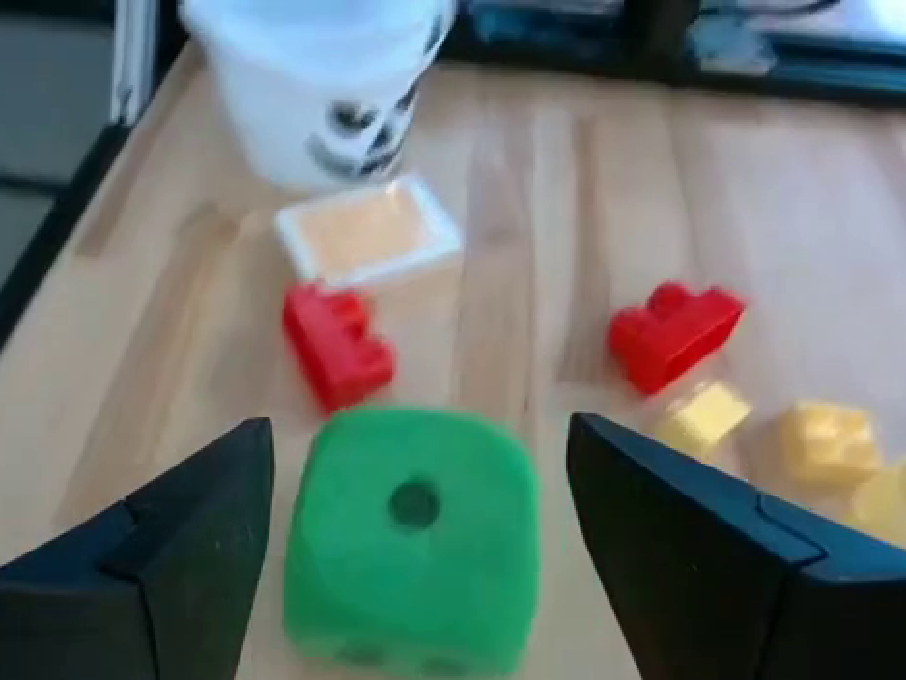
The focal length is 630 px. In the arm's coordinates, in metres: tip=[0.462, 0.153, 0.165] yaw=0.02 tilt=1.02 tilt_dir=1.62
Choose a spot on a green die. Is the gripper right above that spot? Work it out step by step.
Green die: at (412, 551)
Where the gripper would land: (419, 607)
Error right in the image: about -0.003 m
Error up in the image: about 0.016 m
Image right, in the arm's axes = (cos(yaw), sin(yaw)) = (cos(0.02), sin(0.02)) = (1.000, 0.020)
Image up, in the arm's axes = (-sin(yaw), cos(yaw)) = (-0.020, 1.000)
Move = error right * image right + error up * image up = -0.003 * (1.000, 0.020) + 0.016 * (-0.020, 1.000) = (-0.003, 0.016) m
Goal = tip + move = (0.462, 0.153) + (-0.003, 0.016) = (0.459, 0.169) m
Distance to move = sqrt((-0.003)^2 + 0.016^2) = 0.016 m
Lined up (within 0.02 m)? 0.016 < 0.02, so yes
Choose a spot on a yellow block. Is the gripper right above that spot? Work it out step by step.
Yellow block: at (709, 414)
Where the gripper would land: (419, 607)
Error right in the image: about 0.133 m
Error up in the image: about 0.095 m
Image right, in the arm's axes = (cos(yaw), sin(yaw)) = (cos(0.02), sin(0.02)) = (1.000, 0.020)
Image up, in the arm's axes = (-sin(yaw), cos(yaw)) = (-0.020, 1.000)
Move = error right * image right + error up * image up = 0.133 * (1.000, 0.020) + 0.095 * (-0.020, 1.000) = (0.131, 0.098) m
Goal = tip + move = (0.462, 0.153) + (0.131, 0.098) = (0.593, 0.251) m
Distance to move = sqrt(0.131^2 + 0.098^2) = 0.164 m
Lined up (within 0.02 m)? 0.164 >= 0.02, so no
